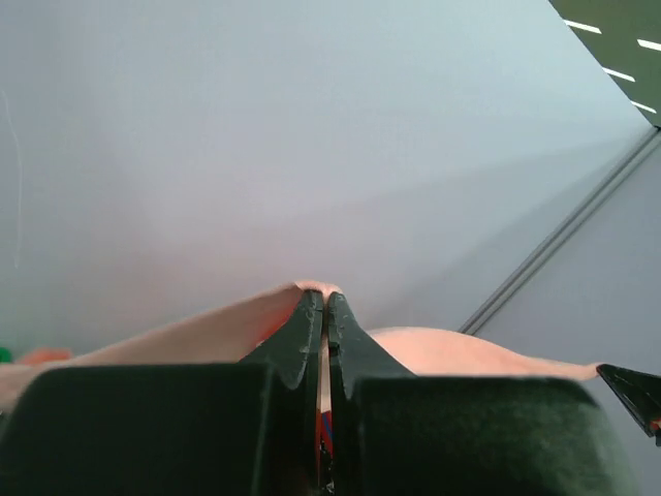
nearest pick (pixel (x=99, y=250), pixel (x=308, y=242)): pixel (x=99, y=250)
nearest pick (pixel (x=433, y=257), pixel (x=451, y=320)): pixel (x=433, y=257)
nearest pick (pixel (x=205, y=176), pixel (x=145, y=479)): pixel (x=145, y=479)
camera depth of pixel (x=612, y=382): 49.3 cm
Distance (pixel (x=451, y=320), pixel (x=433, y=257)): 25.7 cm
